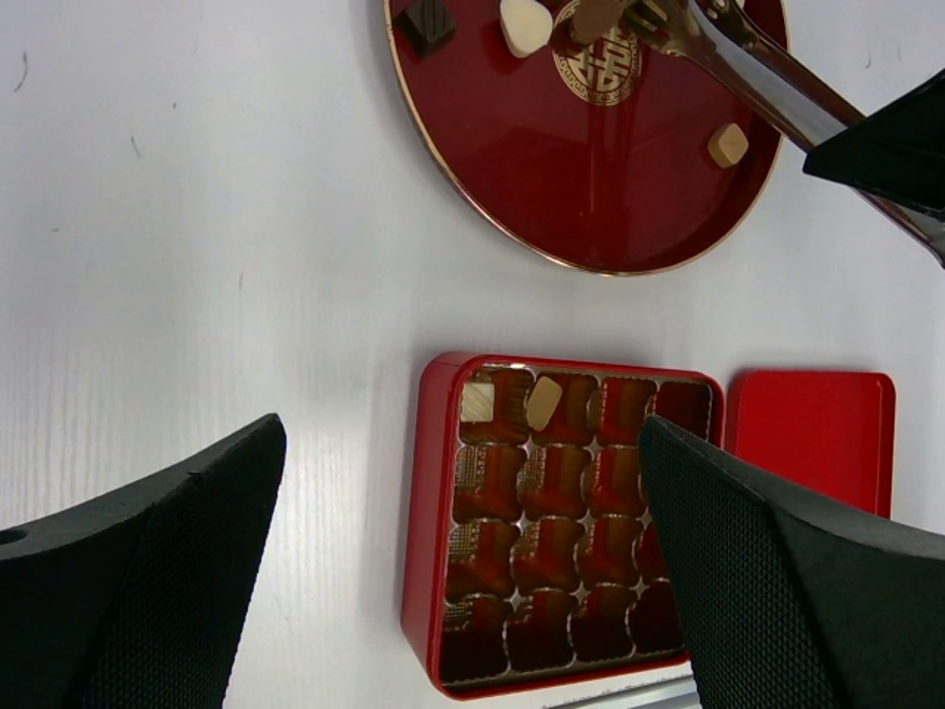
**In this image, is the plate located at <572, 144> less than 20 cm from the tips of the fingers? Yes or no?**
no

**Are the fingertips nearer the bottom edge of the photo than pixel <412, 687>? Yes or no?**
no

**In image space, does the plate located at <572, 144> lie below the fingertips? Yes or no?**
no

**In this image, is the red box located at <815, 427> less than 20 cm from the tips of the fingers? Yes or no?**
no

